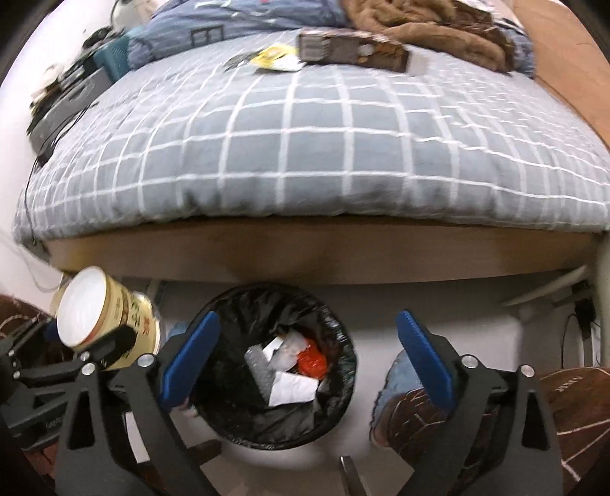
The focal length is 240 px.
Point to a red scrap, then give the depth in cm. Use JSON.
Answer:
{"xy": [313, 362], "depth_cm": 43.5}

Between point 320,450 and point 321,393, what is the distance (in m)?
0.272

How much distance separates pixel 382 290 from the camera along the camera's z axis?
62.6 cm

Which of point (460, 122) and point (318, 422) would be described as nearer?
point (460, 122)

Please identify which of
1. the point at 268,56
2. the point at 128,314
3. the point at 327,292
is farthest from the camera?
the point at 327,292

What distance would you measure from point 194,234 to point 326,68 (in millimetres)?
273

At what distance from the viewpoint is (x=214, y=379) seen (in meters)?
0.364

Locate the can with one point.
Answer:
(108,327)

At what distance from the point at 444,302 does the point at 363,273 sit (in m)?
0.415

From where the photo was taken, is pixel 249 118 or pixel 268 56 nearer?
pixel 249 118

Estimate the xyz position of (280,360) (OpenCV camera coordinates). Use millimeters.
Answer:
(-64, 234, 454)

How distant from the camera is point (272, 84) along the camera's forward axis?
0.691ft

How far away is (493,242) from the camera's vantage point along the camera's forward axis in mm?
252

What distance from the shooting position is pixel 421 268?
1.067 ft

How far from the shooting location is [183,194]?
0.183 m

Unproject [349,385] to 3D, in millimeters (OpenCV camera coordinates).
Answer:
(57, 198, 298)

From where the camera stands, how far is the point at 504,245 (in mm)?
258

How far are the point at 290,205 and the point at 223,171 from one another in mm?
62

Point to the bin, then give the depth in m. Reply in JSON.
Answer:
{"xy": [339, 381], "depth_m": 0.309}

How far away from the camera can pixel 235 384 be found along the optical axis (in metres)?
0.407
